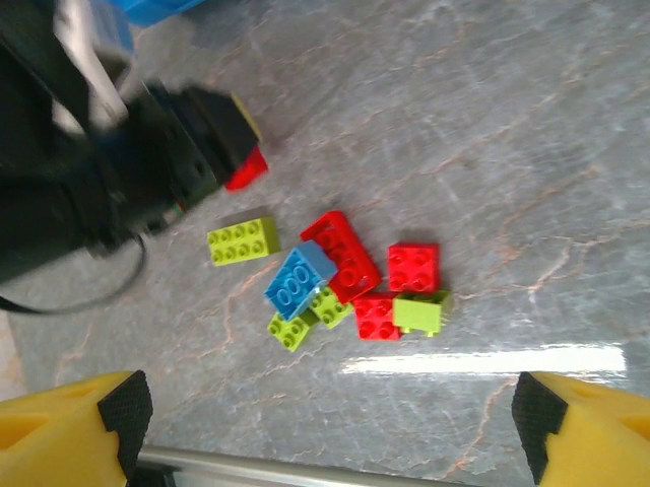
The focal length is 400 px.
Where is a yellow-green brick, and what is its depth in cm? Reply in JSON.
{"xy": [247, 240], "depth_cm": 33.8}
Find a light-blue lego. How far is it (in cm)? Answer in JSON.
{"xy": [306, 273], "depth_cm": 29.4}
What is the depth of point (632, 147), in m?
0.22
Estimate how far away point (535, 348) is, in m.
0.26
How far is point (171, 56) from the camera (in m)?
0.37
